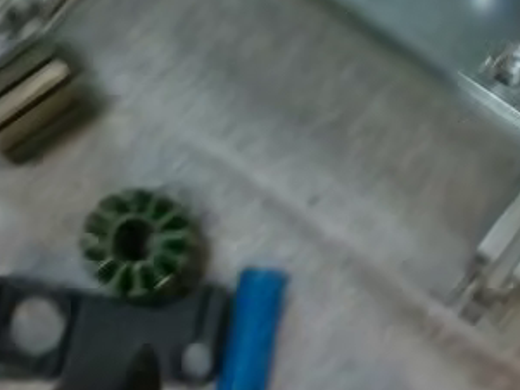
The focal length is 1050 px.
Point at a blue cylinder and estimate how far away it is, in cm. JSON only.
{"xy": [261, 292], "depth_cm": 40.3}
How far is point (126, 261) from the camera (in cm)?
38.5
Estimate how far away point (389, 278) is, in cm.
41.6
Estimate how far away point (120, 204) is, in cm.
39.1
